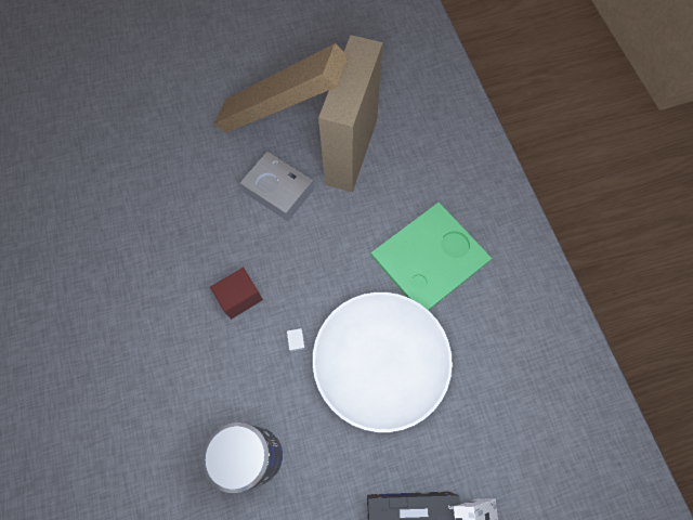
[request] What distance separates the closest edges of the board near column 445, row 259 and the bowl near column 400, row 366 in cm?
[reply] 1.9 centimetres
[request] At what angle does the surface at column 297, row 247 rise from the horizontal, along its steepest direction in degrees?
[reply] 0 deg
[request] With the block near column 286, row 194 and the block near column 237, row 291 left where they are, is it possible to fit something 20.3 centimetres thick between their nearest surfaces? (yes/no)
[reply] No
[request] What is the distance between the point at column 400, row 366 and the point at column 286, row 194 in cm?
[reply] 27.8 centimetres
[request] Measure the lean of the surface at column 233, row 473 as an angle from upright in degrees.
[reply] 90 deg
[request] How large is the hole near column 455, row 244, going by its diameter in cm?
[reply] 3.9 centimetres
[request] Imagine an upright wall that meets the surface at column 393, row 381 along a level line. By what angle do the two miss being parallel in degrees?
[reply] 90 deg
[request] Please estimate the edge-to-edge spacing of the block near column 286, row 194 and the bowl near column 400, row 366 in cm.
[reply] 15.5 centimetres
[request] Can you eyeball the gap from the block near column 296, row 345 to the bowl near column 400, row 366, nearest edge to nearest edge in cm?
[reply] 2.8 centimetres
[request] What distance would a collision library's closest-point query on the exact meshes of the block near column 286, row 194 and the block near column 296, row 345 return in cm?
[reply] 15.7 centimetres
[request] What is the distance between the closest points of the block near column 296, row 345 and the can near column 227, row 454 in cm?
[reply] 9.8 centimetres
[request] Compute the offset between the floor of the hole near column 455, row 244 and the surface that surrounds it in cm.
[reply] 0.7 centimetres
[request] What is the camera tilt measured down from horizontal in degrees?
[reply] 70 deg
